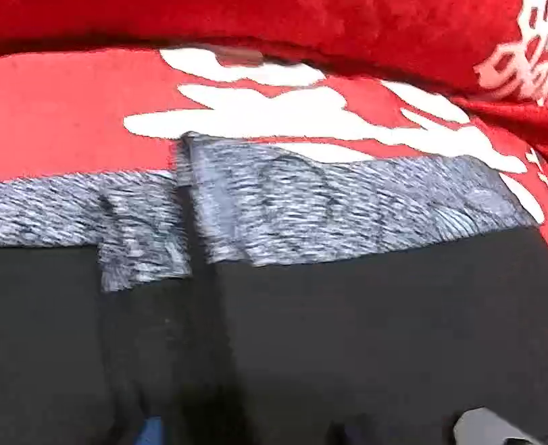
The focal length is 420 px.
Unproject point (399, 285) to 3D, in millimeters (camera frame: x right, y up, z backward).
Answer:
(48, -23, -155)

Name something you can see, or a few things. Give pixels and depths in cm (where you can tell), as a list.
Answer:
- grey heathered waistband (302, 198)
- pants (349, 327): 13.7 cm
- red sofa seat (32, 124): 20.0 cm

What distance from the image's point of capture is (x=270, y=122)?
0.261m

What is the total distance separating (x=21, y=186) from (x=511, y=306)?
0.213 meters

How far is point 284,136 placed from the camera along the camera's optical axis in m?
0.255

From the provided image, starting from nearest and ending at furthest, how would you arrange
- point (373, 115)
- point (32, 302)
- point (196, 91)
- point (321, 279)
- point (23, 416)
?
point (23, 416) < point (32, 302) < point (321, 279) < point (196, 91) < point (373, 115)

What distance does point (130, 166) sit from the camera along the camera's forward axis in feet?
0.660

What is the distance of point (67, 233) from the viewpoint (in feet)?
0.437

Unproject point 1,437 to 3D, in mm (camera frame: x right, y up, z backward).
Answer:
(-80, -58, -90)

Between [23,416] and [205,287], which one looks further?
[205,287]

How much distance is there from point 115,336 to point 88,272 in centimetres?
2.5

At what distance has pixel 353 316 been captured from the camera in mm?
140

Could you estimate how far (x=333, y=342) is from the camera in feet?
0.430

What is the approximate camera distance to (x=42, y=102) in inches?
8.39

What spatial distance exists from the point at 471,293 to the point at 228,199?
4.31 inches

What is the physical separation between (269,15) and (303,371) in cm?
25.7

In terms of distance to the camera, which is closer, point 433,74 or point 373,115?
point 373,115

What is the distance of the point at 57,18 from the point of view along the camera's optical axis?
9.04 inches
